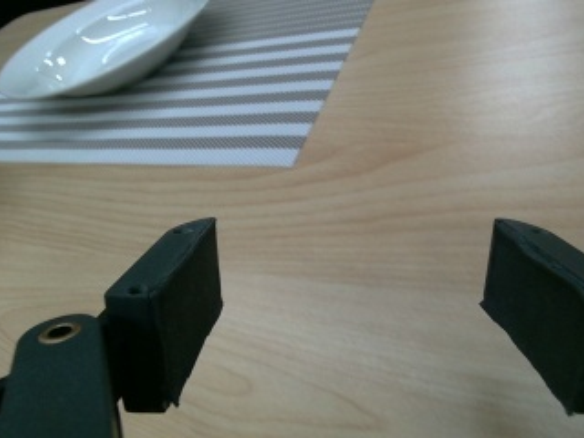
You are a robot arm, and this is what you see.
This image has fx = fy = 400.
Point (322,99) sits 254 mm from the camera.
The real-world distance between point (322,99) and point (449,93) is approximately 79 mm.
The nearer to the camera, of point (449,93) and point (210,292), is point (210,292).
The distance between the camera and point (375,97) comes out to 239 mm.
Between point (163,179) and point (48,334), the object deeper in the scene is point (163,179).
Between point (261,99) and point (375,97), the distance is 81 mm.
